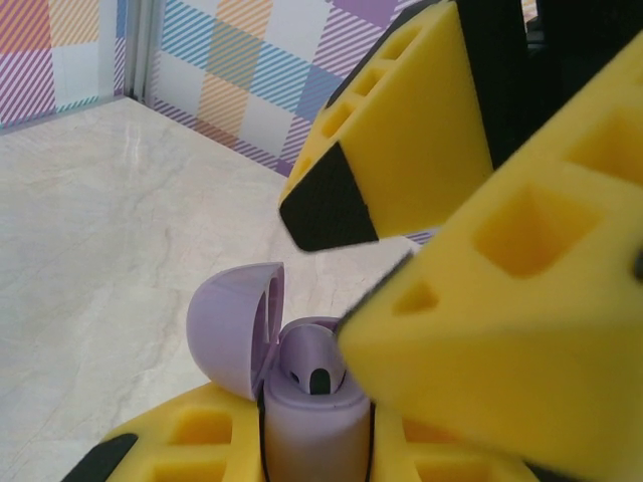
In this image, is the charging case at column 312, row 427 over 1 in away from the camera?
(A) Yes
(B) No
A
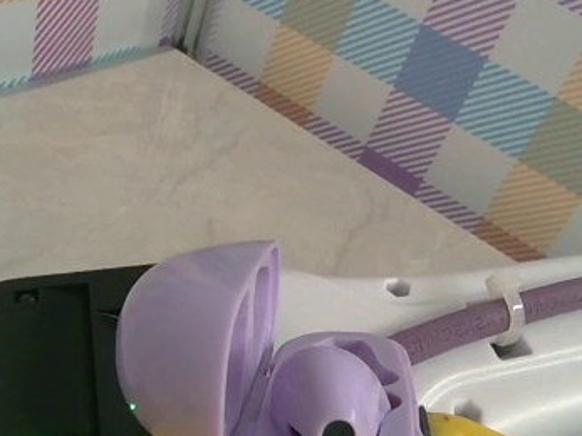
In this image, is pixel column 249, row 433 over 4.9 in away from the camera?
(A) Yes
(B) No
B
